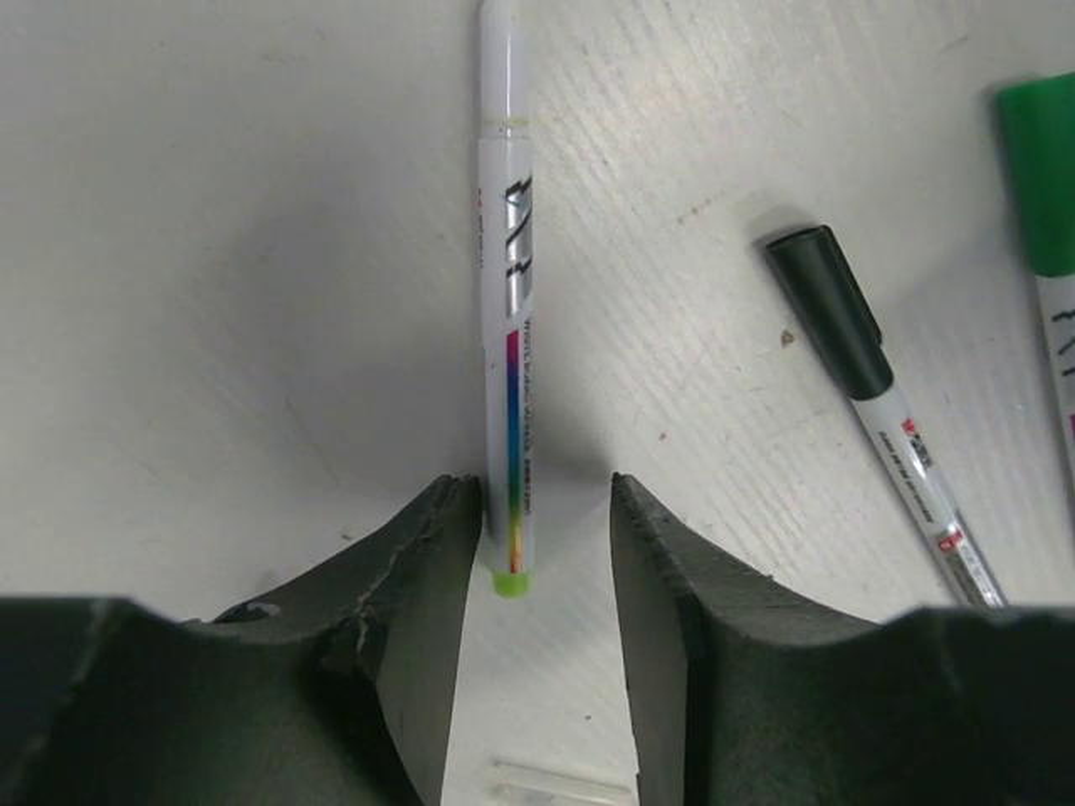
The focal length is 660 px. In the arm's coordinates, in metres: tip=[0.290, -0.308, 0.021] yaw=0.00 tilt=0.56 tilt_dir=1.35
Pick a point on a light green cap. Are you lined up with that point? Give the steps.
Light green cap: pixel (509, 586)
Going straight down, the gripper lands at: (536, 481)
Gap right in the picture ≈ -0.006 m
Gap up in the picture ≈ -0.026 m
Picture right, in the arm's axes = (cos(yaw), sin(yaw)) = (cos(0.00), sin(0.00)) = (1.000, 0.000)
Picture up, in the arm's axes = (-sin(yaw), cos(yaw)) = (0.000, 1.000)
Move = gap right × picture right + gap up × picture up = -0.006 × (1.000, 0.000) + (-0.026) × (0.000, 1.000) = (-0.006, -0.026) m
Target = tip + move = (0.290, -0.308) + (-0.006, -0.026) = (0.284, -0.334) m
Length of the move = √((-0.006)² + (-0.026)²) = 0.027 m
Lined up (within 0.02 m)? 0.027 ≥ 0.02, so no
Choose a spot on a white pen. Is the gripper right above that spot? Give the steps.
White pen: pixel (506, 158)
Going straight down, the gripper lands at: (536, 481)
Gap right in the picture ≈ -0.006 m
Gap up in the picture ≈ 0.070 m
Picture right, in the arm's axes = (cos(yaw), sin(yaw)) = (cos(0.00), sin(0.00)) = (1.000, 0.000)
Picture up, in the arm's axes = (-sin(yaw), cos(yaw)) = (0.000, 1.000)
Move = gap right × picture right + gap up × picture up = -0.006 × (1.000, 0.000) + 0.070 × (0.000, 1.000) = (-0.006, 0.070) m
Target = tip + move = (0.290, -0.308) + (-0.006, 0.070) = (0.284, -0.238) m
Length of the move = √((-0.006)² + 0.070²) = 0.070 m
Lined up (within 0.02 m)? 0.070 ≥ 0.02, so no
